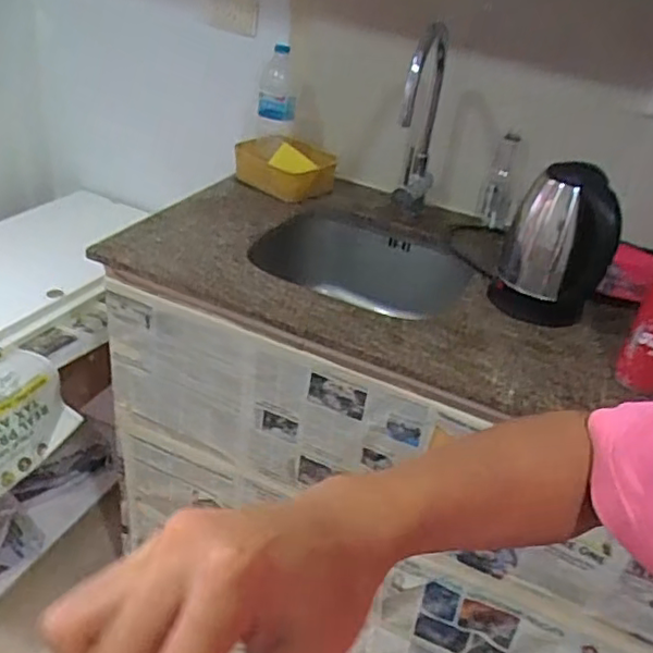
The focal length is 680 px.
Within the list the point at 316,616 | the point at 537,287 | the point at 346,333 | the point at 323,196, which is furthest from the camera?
the point at 323,196

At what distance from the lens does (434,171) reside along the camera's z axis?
154.7 cm

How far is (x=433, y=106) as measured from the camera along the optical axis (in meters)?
1.435

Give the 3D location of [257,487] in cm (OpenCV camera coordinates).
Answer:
(-13.0, 30.1, 127.2)

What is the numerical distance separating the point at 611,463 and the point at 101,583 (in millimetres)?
292

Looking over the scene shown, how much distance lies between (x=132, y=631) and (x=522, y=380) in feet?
2.796

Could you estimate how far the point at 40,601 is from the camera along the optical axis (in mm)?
1544

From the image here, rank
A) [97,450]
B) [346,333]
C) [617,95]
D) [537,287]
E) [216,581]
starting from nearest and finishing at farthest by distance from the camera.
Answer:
[216,581] → [346,333] → [537,287] → [617,95] → [97,450]

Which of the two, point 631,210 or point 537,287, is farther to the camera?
point 631,210

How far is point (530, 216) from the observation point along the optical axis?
116.8 centimetres

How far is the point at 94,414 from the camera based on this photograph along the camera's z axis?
6.851 ft

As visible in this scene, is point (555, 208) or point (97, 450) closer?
point (555, 208)

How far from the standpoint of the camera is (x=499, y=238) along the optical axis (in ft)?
4.860

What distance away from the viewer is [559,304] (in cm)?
112.1

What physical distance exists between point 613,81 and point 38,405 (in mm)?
1255

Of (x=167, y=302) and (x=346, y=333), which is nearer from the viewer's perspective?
(x=346, y=333)

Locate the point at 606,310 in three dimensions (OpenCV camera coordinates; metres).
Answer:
(0.481, -0.027, 1.165)

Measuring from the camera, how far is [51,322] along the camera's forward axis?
1409 mm

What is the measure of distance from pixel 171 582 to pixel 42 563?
5.212 ft

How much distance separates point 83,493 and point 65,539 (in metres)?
0.236

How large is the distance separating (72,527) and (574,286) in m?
1.333

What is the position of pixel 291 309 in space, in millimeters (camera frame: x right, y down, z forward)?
(-55, -26, 1062)

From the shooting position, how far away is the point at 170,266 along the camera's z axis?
3.794 feet
